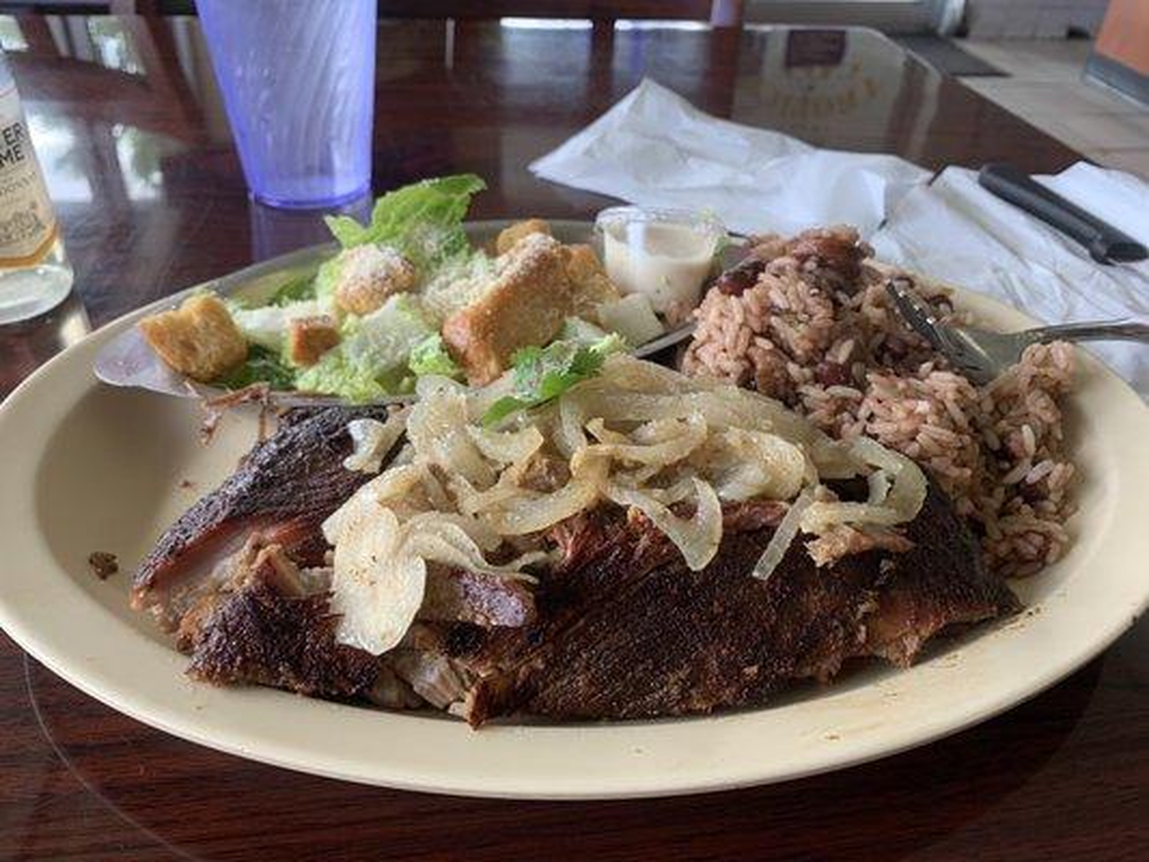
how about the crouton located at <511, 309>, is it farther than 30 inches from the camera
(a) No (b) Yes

a

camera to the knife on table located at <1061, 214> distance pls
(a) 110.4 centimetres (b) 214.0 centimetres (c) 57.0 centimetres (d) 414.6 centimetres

c

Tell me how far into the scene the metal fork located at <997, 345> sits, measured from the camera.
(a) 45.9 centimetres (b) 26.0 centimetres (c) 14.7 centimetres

a

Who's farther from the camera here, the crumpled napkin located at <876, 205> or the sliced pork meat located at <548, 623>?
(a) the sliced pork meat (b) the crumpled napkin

b

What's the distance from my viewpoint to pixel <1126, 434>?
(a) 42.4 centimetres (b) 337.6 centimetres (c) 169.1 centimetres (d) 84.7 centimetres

a

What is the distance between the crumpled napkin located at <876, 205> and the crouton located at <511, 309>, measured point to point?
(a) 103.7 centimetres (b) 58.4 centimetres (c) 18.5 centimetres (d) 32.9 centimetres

c

